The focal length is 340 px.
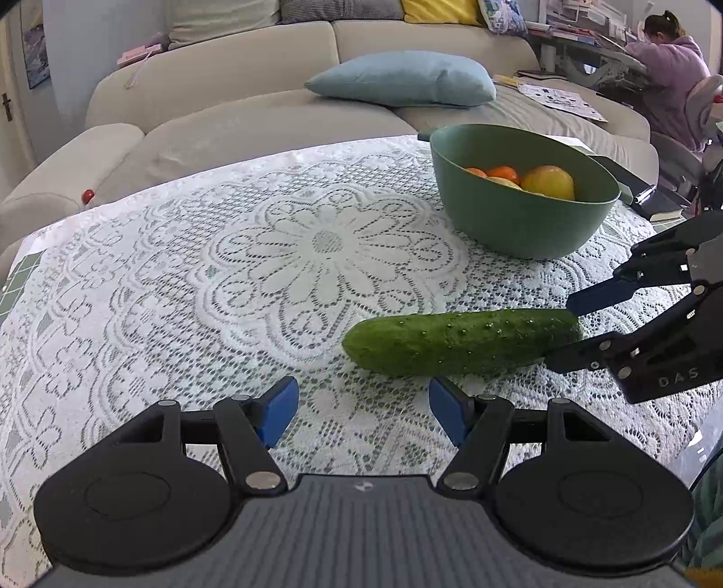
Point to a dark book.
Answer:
(651, 199)

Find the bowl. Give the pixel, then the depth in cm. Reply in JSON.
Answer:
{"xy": [520, 222], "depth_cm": 23.7}

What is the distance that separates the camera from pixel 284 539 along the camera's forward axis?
42 mm

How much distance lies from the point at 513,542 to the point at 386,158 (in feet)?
1.59

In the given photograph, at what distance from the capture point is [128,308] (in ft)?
0.85

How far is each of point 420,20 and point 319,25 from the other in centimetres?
41.0

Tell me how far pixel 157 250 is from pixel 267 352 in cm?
20.9

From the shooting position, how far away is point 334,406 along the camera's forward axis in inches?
7.69

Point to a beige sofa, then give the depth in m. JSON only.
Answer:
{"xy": [253, 91], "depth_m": 0.965}

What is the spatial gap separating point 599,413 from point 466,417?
14.8 centimetres

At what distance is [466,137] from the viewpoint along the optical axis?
33.8cm

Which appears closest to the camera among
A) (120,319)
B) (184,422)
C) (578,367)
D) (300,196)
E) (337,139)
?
(184,422)

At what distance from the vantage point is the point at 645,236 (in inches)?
12.78

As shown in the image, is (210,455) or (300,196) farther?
(300,196)

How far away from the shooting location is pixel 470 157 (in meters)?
0.35

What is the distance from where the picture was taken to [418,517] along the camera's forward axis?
4.8 centimetres

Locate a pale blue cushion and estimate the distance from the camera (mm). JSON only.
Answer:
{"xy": [402, 79], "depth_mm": 646}

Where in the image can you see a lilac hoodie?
[673,68]

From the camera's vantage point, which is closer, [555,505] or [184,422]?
[555,505]

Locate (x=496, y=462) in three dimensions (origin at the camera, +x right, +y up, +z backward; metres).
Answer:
(0.030, -0.037, -0.066)

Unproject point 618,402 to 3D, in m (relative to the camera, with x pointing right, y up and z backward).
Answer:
(0.179, -0.071, -0.179)

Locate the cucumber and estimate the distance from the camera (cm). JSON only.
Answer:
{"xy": [461, 342], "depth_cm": 18.4}

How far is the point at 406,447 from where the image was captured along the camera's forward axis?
0.576 ft
